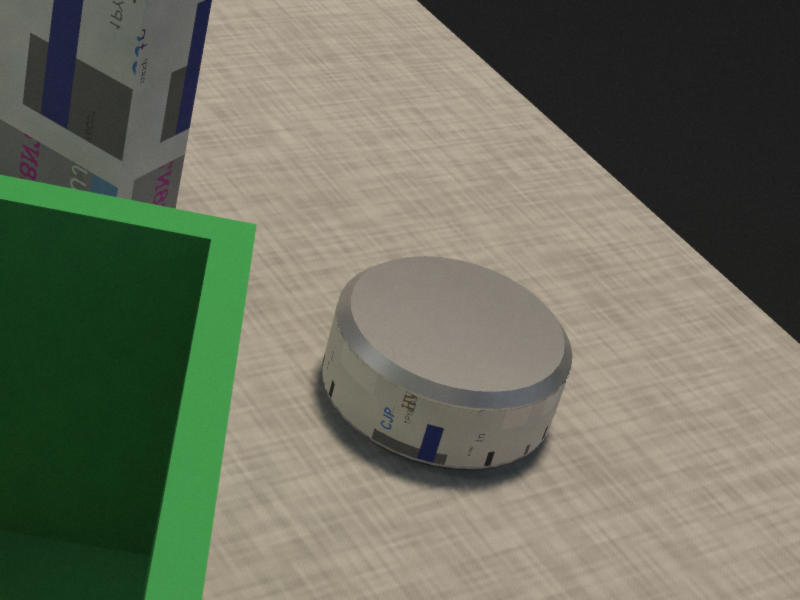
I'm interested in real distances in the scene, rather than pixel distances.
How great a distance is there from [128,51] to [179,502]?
0.23 metres

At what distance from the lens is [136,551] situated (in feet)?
1.65

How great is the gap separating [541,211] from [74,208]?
32.6cm

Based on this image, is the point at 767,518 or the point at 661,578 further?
the point at 767,518

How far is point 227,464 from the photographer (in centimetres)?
55.0

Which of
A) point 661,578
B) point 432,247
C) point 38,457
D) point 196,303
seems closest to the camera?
point 196,303

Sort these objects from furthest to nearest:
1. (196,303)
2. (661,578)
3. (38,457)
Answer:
(661,578) > (38,457) > (196,303)

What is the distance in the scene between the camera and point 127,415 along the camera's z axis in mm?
473

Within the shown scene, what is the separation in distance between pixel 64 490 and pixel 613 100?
6.671ft

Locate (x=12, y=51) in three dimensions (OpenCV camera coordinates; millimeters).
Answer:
(-132, -85, 569)

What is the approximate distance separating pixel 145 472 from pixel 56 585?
42 mm

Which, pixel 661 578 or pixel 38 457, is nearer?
pixel 38 457

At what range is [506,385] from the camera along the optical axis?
0.56m

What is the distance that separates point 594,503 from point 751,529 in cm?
5.7

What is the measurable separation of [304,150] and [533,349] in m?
0.19

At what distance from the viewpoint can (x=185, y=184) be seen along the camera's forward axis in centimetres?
68.1

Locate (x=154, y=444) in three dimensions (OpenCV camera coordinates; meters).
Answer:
(-0.070, 0.041, 0.479)

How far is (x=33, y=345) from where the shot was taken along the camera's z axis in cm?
45.9

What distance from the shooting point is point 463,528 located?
55.0cm

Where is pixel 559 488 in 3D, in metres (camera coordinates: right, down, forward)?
(0.055, 0.065, 0.578)

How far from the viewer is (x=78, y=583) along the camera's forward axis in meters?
0.49

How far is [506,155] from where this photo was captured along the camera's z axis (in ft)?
2.49
